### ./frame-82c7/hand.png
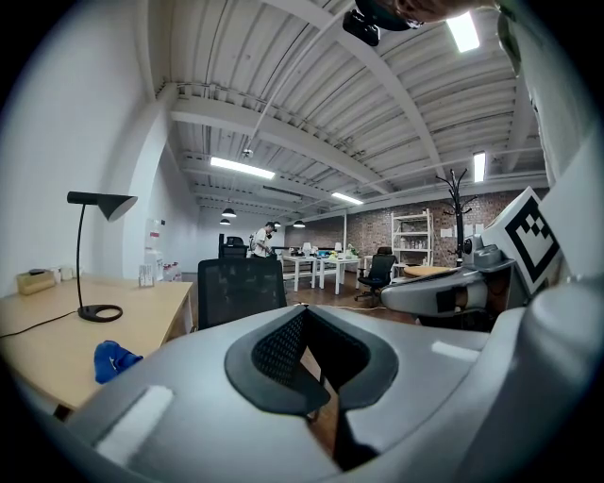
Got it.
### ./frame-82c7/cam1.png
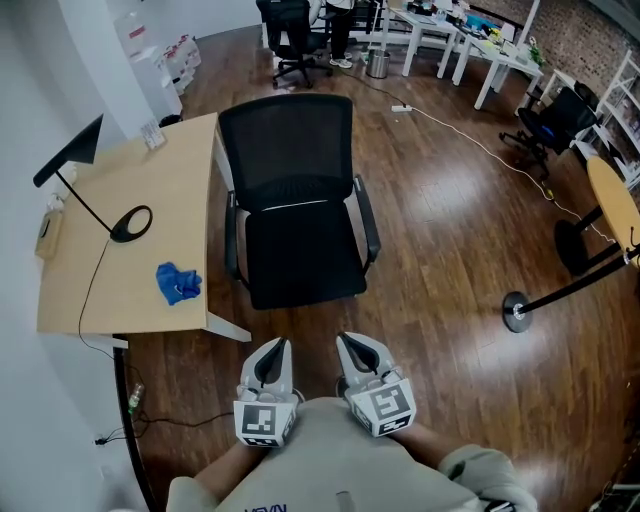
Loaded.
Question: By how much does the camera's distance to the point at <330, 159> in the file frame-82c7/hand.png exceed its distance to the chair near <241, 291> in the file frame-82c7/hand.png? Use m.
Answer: Relative to the camera, the point at <330, 159> in the file frame-82c7/hand.png is deeper than the chair near <241, 291> in the file frame-82c7/hand.png by 1.73m.

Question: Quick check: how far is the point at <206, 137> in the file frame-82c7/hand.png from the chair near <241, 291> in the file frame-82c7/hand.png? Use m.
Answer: distance from the point at <206, 137> in the file frame-82c7/hand.png to the chair near <241, 291> in the file frame-82c7/hand.png is roughly 2.93m

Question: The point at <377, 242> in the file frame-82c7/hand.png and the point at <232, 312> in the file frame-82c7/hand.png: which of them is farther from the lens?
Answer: Depth comparison of the point at <377, 242> in the file frame-82c7/hand.png and the point at <232, 312> in the file frame-82c7/hand.png: the farther is the point at <377, 242> in the file frame-82c7/hand.png.

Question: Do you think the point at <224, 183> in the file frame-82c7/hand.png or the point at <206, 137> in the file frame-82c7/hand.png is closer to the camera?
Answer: Depth-wise, of the point at <224, 183> in the file frame-82c7/hand.png and the point at <206, 137> in the file frame-82c7/hand.png, the nearer is the point at <206, 137> in the file frame-82c7/hand.png.

